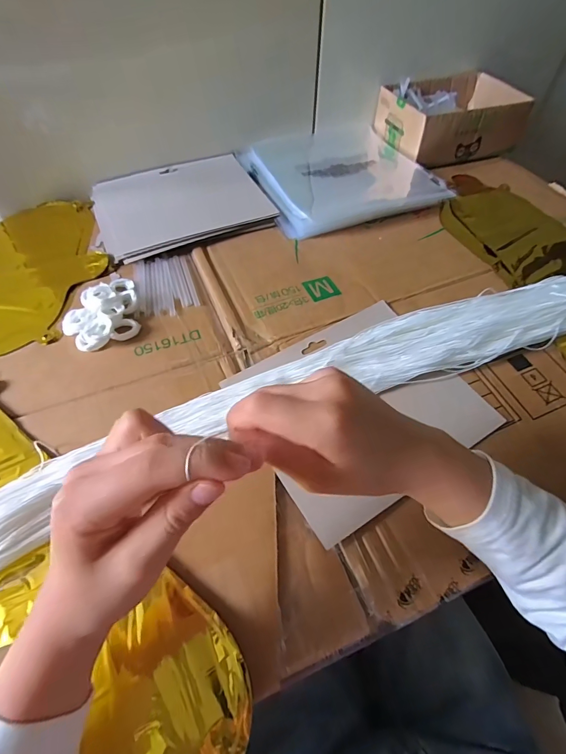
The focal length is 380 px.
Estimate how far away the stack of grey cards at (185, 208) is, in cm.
49.4
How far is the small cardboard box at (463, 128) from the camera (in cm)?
58.7
